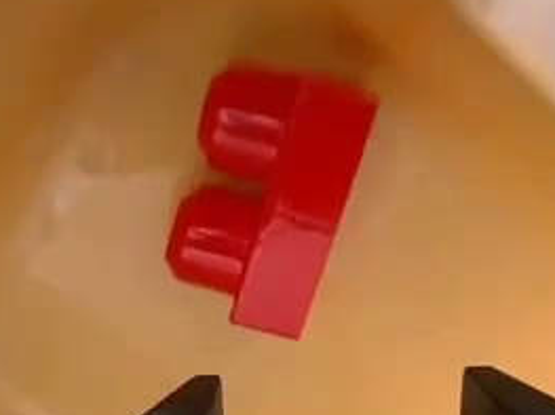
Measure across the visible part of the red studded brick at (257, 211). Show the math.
Actual size ≈ 5.7 cm
Edge pixels: (231, 296), (300, 75)
Apparent size = √((300 − 231)² + (296 − 75)²) = 232 px
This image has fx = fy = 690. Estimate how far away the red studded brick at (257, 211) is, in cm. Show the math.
Depth = focal length × actual size ÷ apparent size = 690 × 5.7 ÷ 232 = 17.0 cm
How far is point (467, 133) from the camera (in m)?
0.192
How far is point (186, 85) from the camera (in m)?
0.180
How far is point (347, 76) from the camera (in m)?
0.183
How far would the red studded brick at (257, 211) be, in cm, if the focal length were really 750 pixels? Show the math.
Depth = focal length × actual size ÷ apparent size = 750 × 5.7 ÷ 232 = 18.4 cm
